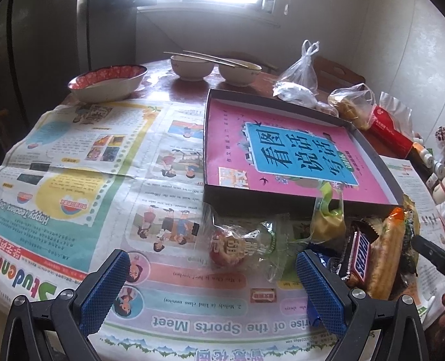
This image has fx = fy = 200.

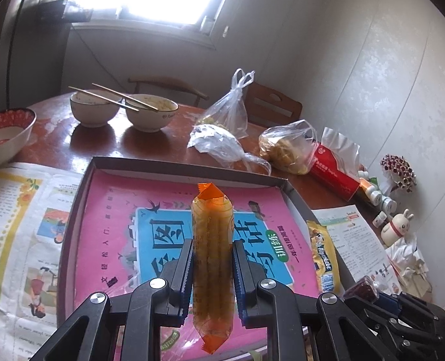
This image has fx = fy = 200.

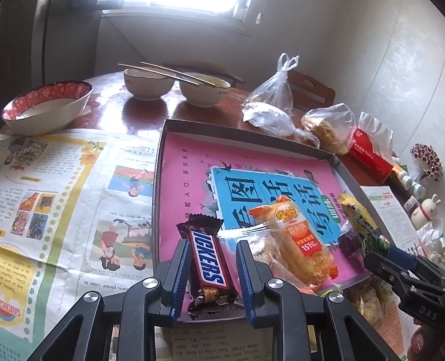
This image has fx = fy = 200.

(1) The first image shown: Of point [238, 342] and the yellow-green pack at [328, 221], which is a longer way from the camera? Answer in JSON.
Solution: {"result": "yellow-green pack at [328, 221]"}
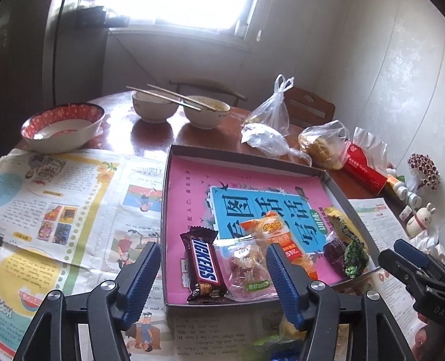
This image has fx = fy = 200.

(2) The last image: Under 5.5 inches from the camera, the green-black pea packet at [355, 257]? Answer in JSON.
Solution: {"result": false}
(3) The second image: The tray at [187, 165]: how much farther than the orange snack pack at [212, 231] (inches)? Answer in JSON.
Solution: {"result_in": 6.0}
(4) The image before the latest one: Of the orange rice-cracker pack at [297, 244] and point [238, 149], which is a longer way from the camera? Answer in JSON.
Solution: {"result": "point [238, 149]"}
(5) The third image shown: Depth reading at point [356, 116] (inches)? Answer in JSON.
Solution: {"result_in": 38.0}
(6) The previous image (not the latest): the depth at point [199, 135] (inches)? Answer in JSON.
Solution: {"result_in": 10.4}
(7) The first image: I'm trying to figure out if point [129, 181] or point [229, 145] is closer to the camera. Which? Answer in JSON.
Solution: {"result": "point [129, 181]"}
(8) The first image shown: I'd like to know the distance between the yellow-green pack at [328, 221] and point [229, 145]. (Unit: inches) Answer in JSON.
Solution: {"result_in": 6.0}
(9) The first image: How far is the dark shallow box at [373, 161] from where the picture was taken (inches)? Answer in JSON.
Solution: {"result_in": 11.3}
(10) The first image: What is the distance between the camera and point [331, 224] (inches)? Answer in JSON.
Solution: {"result_in": 5.8}
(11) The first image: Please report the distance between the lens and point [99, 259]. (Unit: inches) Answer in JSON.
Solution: {"result_in": 5.1}
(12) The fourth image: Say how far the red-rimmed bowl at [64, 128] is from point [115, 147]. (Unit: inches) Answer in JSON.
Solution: {"result_in": 5.7}
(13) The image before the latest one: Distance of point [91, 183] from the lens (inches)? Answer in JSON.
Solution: {"result_in": 7.0}
